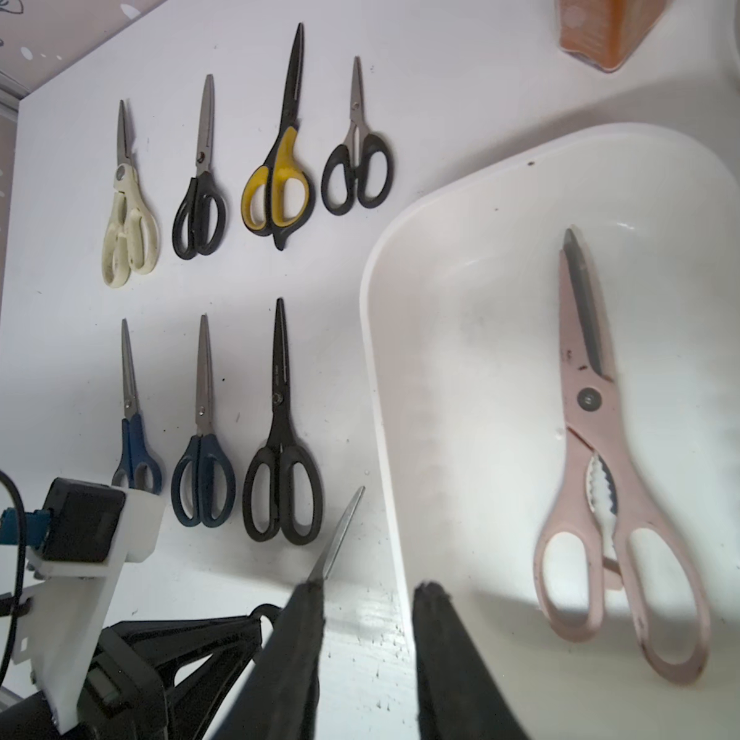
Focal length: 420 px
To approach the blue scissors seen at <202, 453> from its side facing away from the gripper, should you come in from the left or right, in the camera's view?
Left
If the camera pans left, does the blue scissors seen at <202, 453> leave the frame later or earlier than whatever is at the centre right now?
Later
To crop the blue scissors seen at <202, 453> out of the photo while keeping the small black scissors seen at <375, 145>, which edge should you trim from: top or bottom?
Bottom
